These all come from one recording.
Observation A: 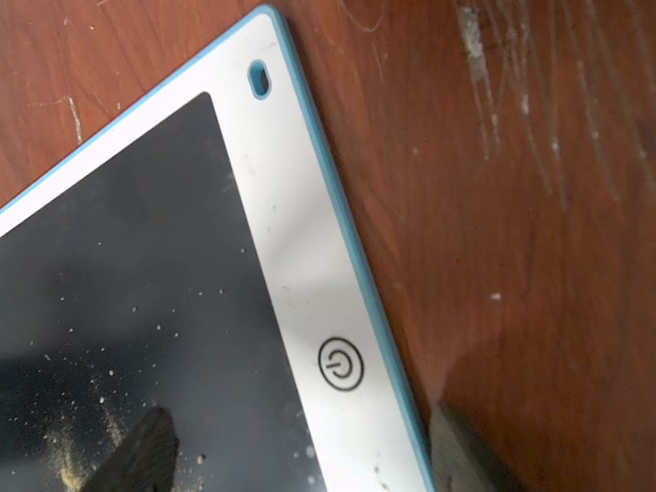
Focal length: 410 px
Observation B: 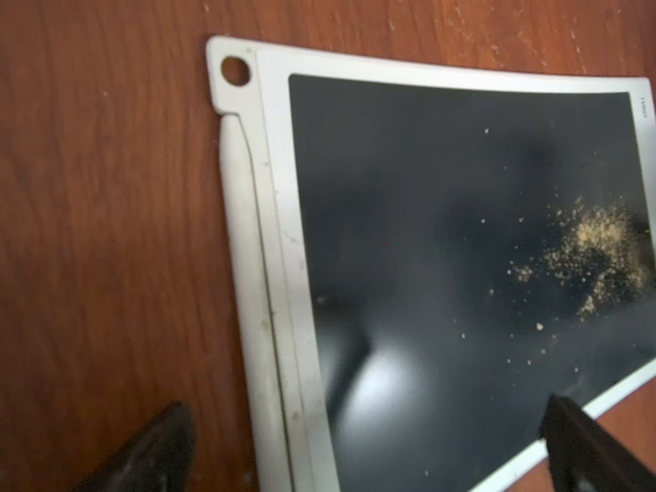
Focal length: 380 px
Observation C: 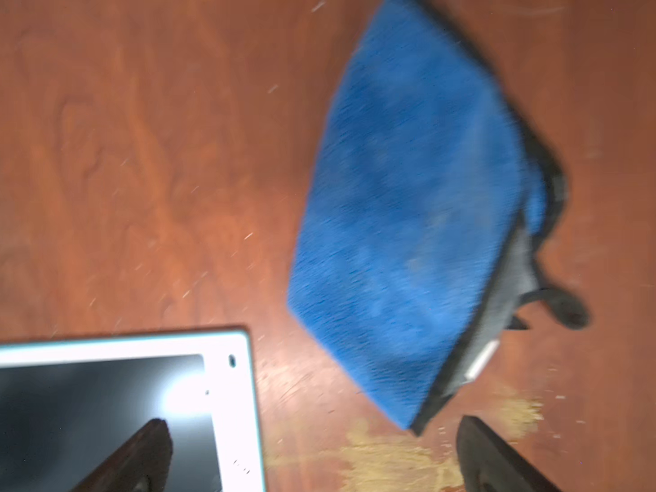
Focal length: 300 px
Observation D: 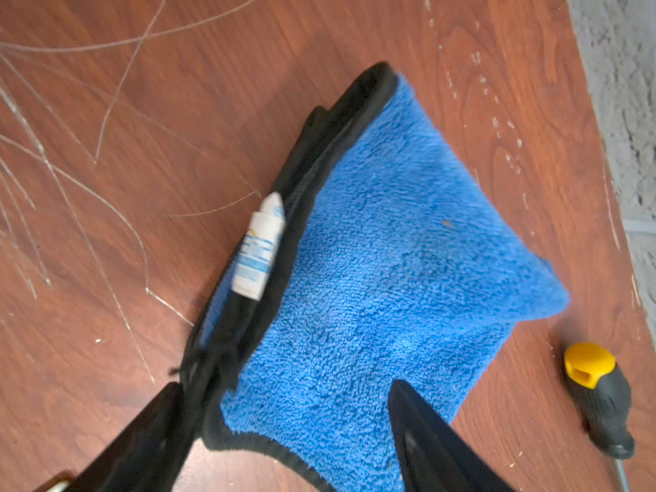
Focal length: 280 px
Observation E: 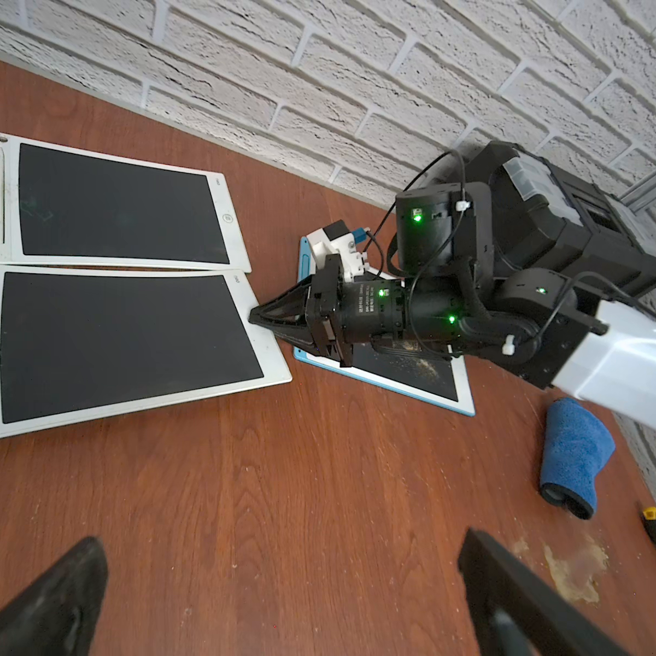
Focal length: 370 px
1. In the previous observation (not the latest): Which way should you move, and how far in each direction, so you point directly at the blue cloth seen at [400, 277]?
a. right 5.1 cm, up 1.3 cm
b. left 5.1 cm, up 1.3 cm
a
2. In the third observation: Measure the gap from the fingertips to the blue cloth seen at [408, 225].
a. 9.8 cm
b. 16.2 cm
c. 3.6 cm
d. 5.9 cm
a
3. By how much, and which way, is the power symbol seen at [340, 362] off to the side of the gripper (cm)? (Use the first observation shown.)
Right 0.8 cm.
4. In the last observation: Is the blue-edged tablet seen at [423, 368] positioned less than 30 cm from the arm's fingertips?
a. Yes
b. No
b
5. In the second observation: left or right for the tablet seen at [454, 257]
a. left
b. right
b
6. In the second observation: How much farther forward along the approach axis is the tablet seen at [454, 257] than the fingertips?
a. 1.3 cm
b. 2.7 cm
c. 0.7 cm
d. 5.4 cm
d
